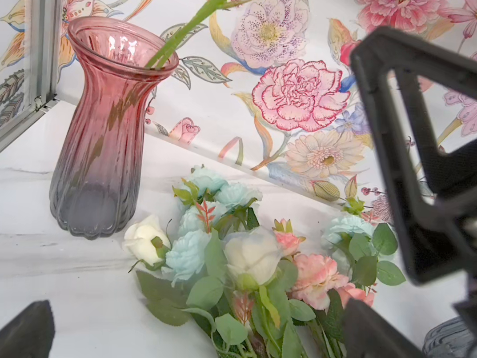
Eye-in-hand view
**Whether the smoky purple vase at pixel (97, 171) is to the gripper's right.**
No.

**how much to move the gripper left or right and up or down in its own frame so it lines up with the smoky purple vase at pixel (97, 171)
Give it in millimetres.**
Left 105 millimetres, down 72 millimetres.

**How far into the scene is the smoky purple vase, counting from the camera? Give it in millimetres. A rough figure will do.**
312 millimetres.

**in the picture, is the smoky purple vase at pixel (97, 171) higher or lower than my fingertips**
Higher.

